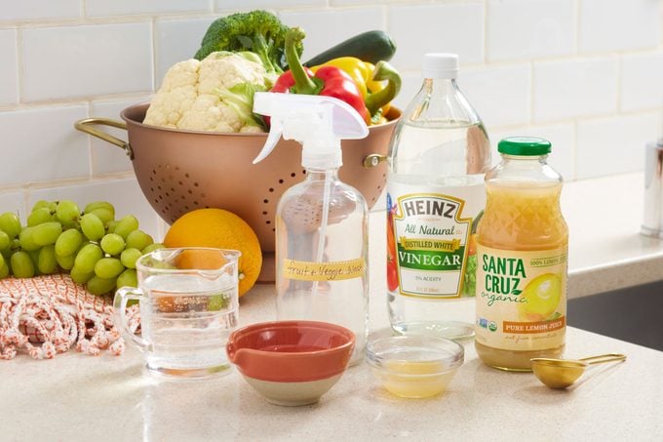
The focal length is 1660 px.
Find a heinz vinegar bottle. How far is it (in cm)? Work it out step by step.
Location: (436, 206)
Edges: (428, 333), (442, 54)
Size in pixels = √((442 − 428)² + (333 − 54)²) = 279 px
Real size ≈ 24.8 cm
Distance = focal length × real size / size in pixels = 1660 × 24.8 / 279 = 147.6 cm
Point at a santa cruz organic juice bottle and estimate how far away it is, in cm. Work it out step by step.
Location: (522, 259)
Edges: (518, 370), (526, 138)
Size in pixels = √((526 − 518)² + (370 − 138)²) = 232 px
Real size ≈ 19.3 cm
Distance = focal length × real size / size in pixels = 1660 × 19.3 / 232 = 138.1 cm
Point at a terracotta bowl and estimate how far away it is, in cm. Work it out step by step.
Location: (292, 358)
Edges: (228, 358), (349, 358)
Size in pixels = 349 − 228 = 121 px
Real size ≈ 9.6 cm
Distance = focal length × real size / size in pixels = 1660 × 9.6 / 121 = 131.7 cm
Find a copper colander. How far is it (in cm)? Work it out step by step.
Location: (233, 168)
Edges: (75, 124), (385, 177)
Size in pixels = √((385 − 75)² + (177 − 124)²) = 314 px
Real size ≈ 30.3 cm
Distance = focal length × real size / size in pixels = 1660 × 30.3 / 314 = 160.2 cm
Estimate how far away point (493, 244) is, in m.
1.378
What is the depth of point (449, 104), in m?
1.497
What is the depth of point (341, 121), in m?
1.401
